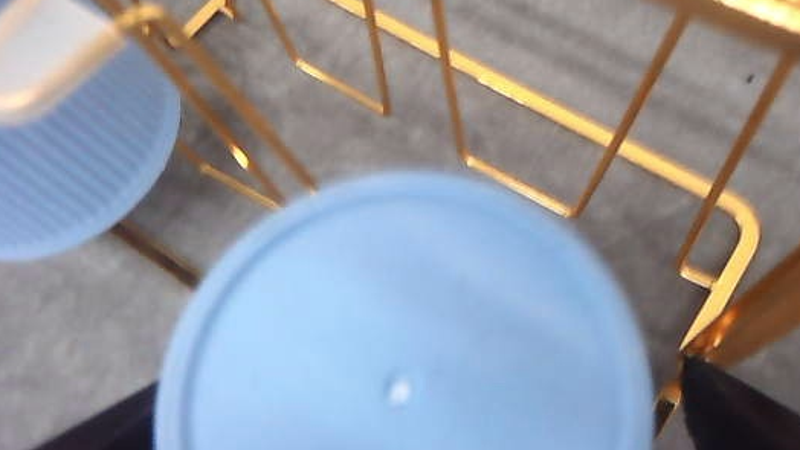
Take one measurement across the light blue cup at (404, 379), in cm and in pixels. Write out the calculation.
True span ~ 5.7 cm
Edges: (161, 379), (649, 379)
Span in pixels = 649 - 161 = 488 px
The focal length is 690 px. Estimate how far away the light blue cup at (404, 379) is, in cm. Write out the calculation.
Distance = focal length * true span / span in pixels = 690 * 5.7 / 488 = 8.1 cm
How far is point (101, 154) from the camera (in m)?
0.19
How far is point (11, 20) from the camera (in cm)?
10.8
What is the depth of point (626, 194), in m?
0.24
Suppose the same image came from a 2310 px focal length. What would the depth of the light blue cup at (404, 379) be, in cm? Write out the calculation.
Distance = focal length * true span / span in pixels = 2310 * 5.7 / 488 = 27.0 cm
